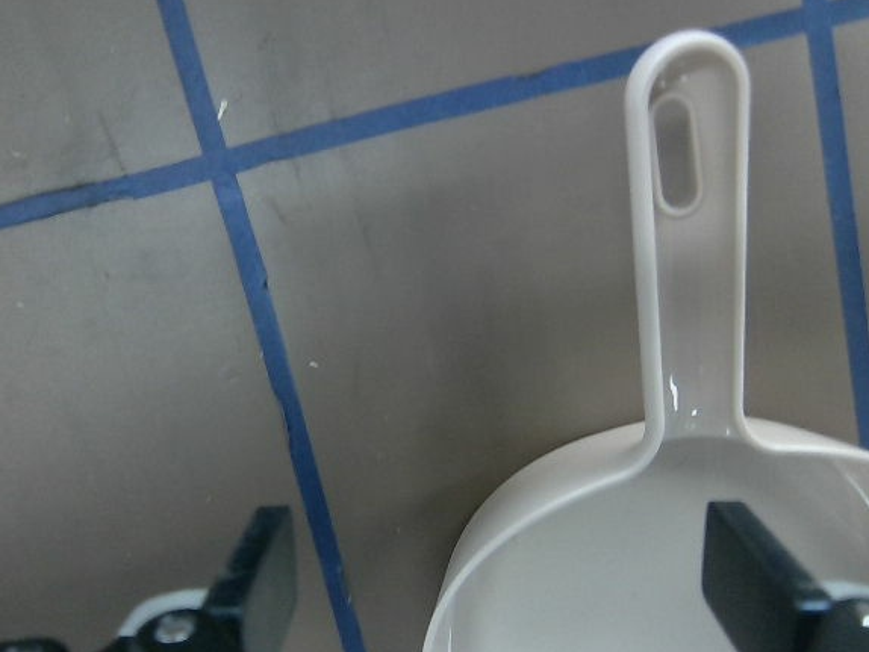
Query: What distance is the dustpan handle from the camera at, in centimeters?
Result: Approx. 28 centimeters.
Query: How wide does the dustpan handle measure, in centimeters?
Result: Approx. 4 centimeters.
